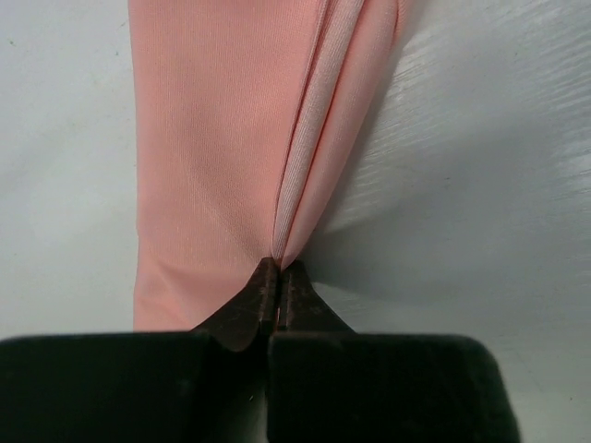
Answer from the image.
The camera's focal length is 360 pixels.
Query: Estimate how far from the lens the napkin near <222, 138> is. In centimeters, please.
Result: 13.6cm
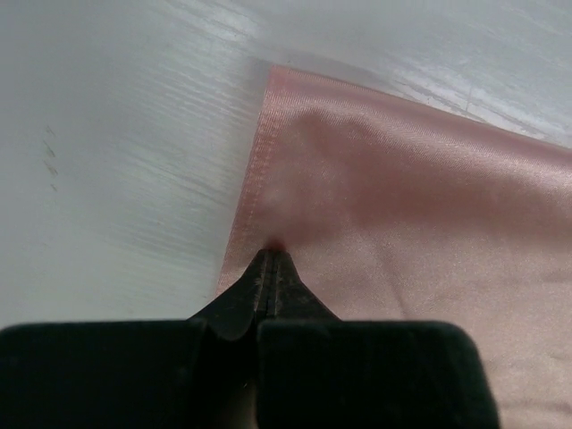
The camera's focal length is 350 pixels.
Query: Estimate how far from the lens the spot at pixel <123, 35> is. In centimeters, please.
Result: 11.5cm
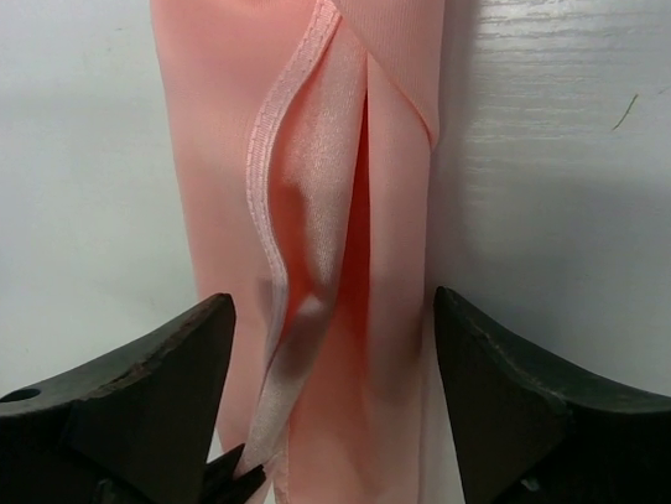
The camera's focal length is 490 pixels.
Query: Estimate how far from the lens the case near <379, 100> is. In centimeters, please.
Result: 12.8cm
